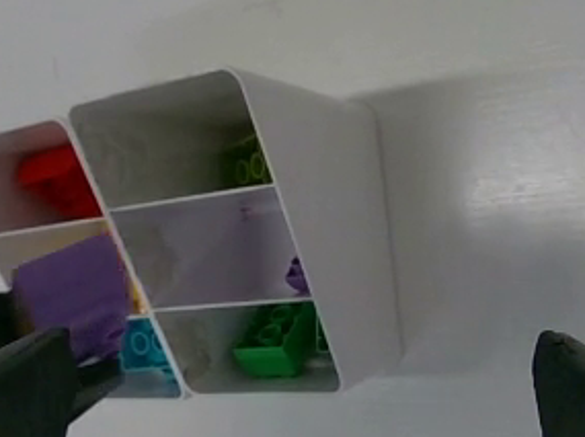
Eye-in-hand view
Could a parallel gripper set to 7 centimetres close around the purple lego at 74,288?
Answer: yes
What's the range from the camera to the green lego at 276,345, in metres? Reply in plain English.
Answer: In this image, the depth of the green lego at 276,345 is roughly 0.430 metres.
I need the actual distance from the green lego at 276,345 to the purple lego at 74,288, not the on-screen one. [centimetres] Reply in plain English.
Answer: Measured in 3D, the distance from the green lego at 276,345 to the purple lego at 74,288 is 19.2 centimetres.
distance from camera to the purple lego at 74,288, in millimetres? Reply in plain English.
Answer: The purple lego at 74,288 sits 250 millimetres from the camera.
